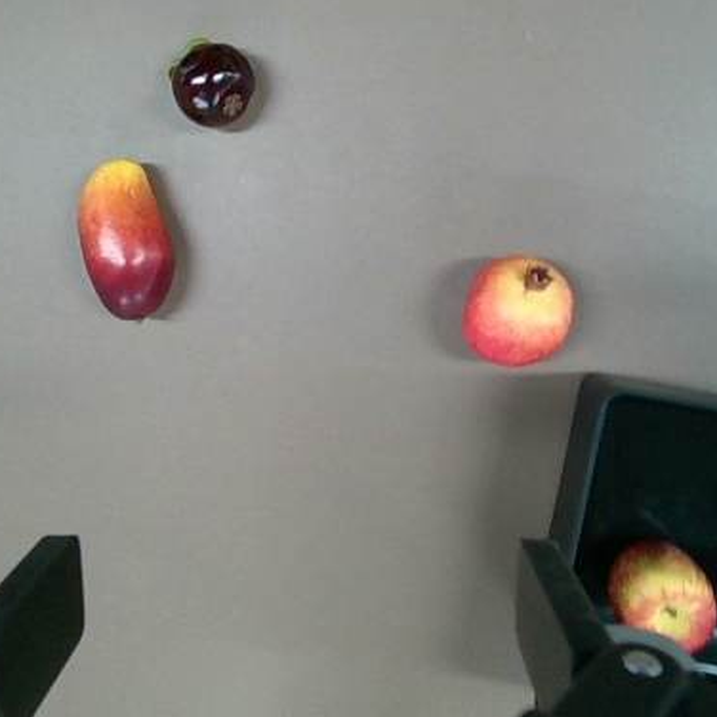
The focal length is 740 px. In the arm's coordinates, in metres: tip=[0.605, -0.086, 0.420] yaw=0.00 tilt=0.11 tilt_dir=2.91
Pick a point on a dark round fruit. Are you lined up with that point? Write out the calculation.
Dark round fruit: pixel (210, 79)
Spot straight below the gripper: (390, 342)
Gap right in the image ≈ -0.123 m
Gap up in the image ≈ 0.197 m
Image right, in the arm's axes = (cos(yaw), sin(yaw)) = (cos(0.00), sin(0.00)) = (1.000, 0.000)
Image up, in the arm's axes = (-sin(yaw), cos(yaw)) = (0.000, 1.000)
Move = gap right × image right + gap up × image up = -0.123 × (1.000, 0.000) + 0.197 × (0.000, 1.000) = (-0.123, 0.197) m
New position = tip + move = (0.605, -0.086) + (-0.123, 0.197) = (0.482, 0.111) m
Distance to move = √((-0.123)² + 0.197²) = 0.232 m
Lined up (within 0.02 m)? 0.232 ≥ 0.02, so no
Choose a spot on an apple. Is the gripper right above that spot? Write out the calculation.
Apple: pixel (519, 300)
Spot straight below the gripper: (390, 342)
Gap right in the image ≈ 0.091 m
Gap up in the image ≈ 0.038 m
Image right, in the arm's axes = (cos(yaw), sin(yaw)) = (cos(0.00), sin(0.00)) = (1.000, 0.000)
Image up, in the arm's axes = (-sin(yaw), cos(yaw)) = (0.000, 1.000)
Move = gap right × image right + gap up × image up = 0.091 × (1.000, 0.000) + 0.038 × (0.000, 1.000) = (0.091, 0.038) m
New position = tip + move = (0.605, -0.086) + (0.091, 0.038) = (0.696, -0.048) m
Distance to move = √(0.091² + 0.038²) = 0.099 m
Lined up (within 0.02 m)? 0.099 ≥ 0.02, so no
